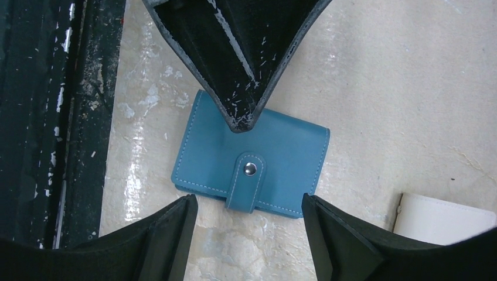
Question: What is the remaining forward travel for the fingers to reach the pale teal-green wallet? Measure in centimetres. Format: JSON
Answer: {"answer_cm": 3.9}

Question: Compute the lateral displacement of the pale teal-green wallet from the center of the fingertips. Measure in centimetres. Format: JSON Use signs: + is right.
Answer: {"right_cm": 0.3}

